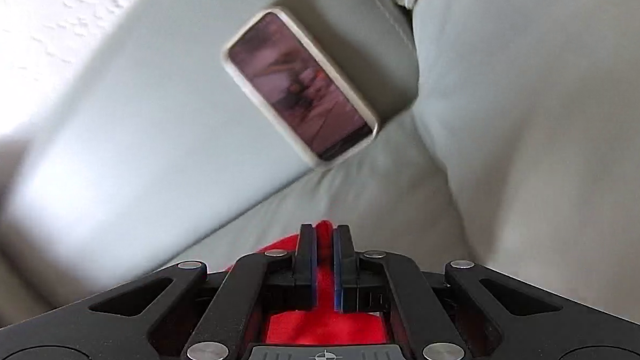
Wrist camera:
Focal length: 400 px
Q: Estimate the actual length of the phone at column 303, row 90.
A: 6.1 in
Q: Tell me the distance between the phone at column 303, row 90 and the big cushion at column 589, row 104.
A: 9.8 in
